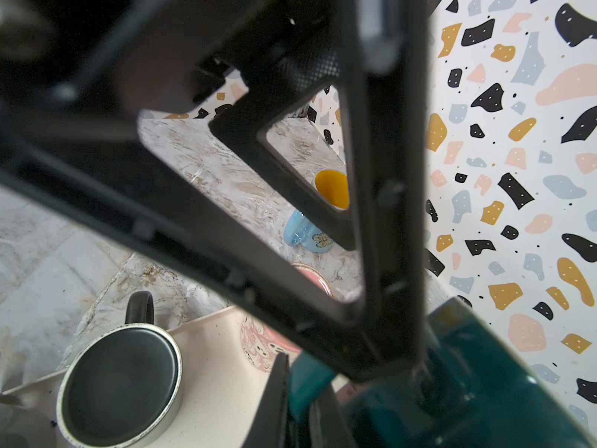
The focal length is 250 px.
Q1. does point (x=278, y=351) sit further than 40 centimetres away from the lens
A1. no

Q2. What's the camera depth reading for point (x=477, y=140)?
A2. ~42 centimetres

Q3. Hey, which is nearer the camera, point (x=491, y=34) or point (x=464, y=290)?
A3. point (x=491, y=34)

